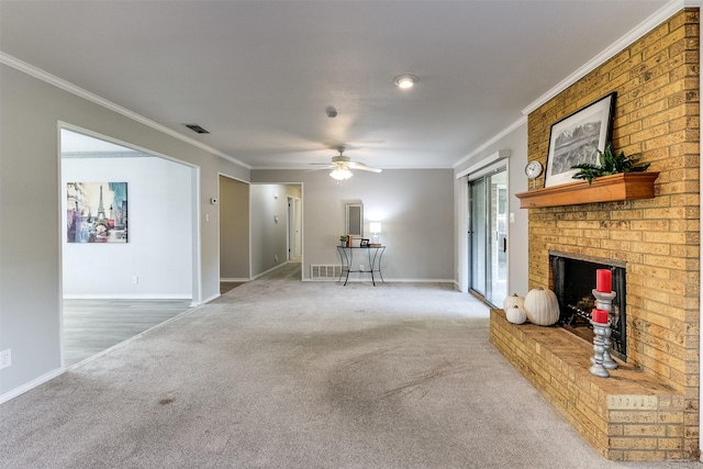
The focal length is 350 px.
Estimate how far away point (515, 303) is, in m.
3.160
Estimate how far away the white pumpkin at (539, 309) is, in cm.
293.0
